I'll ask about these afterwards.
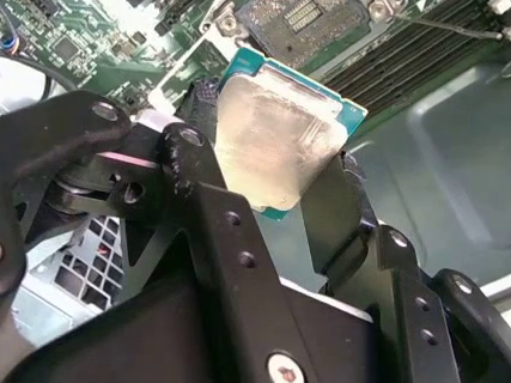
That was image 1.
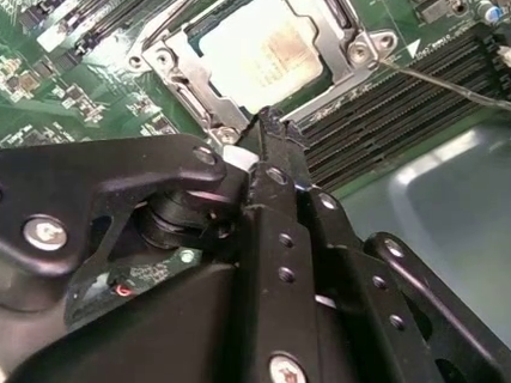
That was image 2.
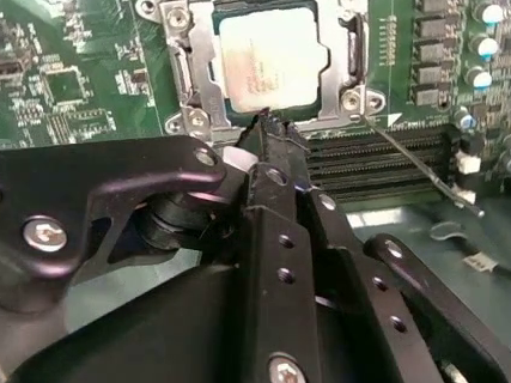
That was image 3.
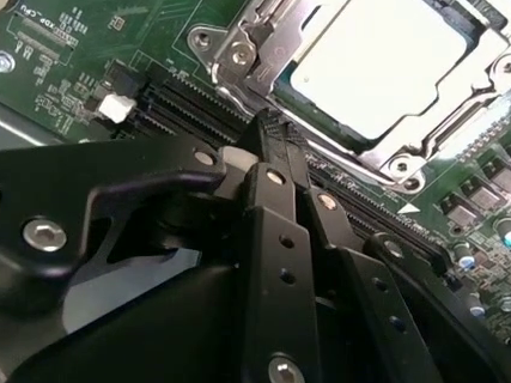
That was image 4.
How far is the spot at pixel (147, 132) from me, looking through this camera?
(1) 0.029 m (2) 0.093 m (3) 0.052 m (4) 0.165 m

(4)

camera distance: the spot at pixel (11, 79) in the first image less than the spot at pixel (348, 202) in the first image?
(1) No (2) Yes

(1)

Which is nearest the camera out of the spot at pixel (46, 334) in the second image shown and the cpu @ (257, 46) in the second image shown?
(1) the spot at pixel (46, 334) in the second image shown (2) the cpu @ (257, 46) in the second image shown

(1)

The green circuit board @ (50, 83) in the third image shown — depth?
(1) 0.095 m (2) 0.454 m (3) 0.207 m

(3)

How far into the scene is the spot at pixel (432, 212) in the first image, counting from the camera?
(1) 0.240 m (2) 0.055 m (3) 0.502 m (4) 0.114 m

(1)

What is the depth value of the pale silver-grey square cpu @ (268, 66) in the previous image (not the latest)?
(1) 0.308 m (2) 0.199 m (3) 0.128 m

(2)

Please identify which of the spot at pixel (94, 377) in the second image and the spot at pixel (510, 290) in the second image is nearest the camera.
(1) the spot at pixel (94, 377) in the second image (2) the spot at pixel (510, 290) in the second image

(1)

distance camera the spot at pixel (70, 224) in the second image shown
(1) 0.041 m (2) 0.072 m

(2)

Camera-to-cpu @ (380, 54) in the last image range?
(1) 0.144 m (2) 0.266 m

(1)

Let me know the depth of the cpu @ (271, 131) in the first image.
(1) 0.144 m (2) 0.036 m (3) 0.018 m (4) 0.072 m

(1)

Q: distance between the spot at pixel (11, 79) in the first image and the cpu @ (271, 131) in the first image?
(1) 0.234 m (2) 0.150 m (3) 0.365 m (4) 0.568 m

(1)

